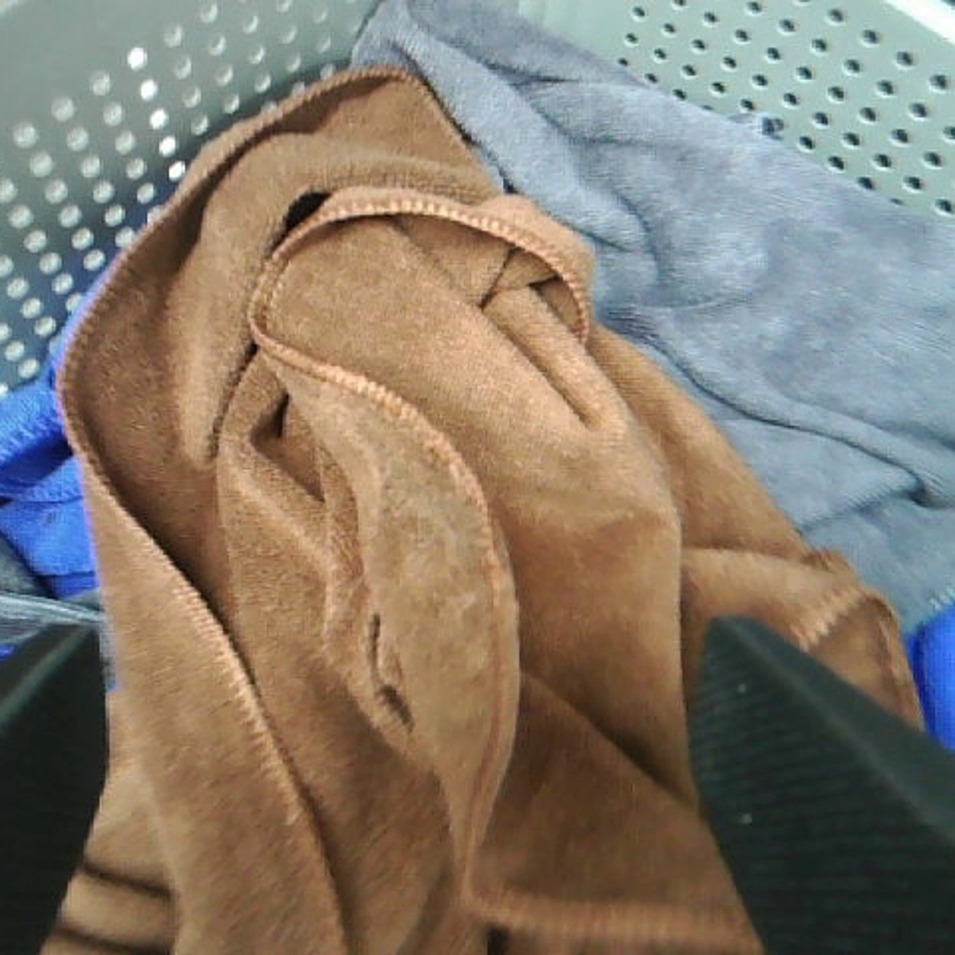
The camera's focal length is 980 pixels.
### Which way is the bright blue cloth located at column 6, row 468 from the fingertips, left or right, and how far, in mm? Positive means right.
-105

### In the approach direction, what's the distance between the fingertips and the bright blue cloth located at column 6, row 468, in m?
0.150

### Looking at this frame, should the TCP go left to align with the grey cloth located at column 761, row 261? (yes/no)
no

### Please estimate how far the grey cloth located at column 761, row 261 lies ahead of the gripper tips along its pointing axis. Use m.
0.182

